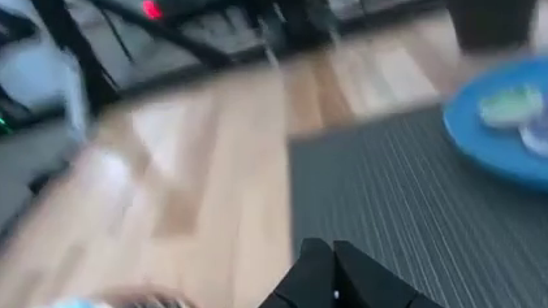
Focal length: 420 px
Question: I'd like the distance from the camera to the spot at x=275, y=111. I need it in m. Leave out the unit.
Answer: 0.560

Question: Distance from camera: which is greater, the spot at x=91, y=85 or the spot at x=329, y=86?
Answer: spot at x=91, y=85

Question: Which object, the spot at x=51, y=221 or the spot at x=244, y=107, has more distance to the camera?
Answer: spot at x=244, y=107

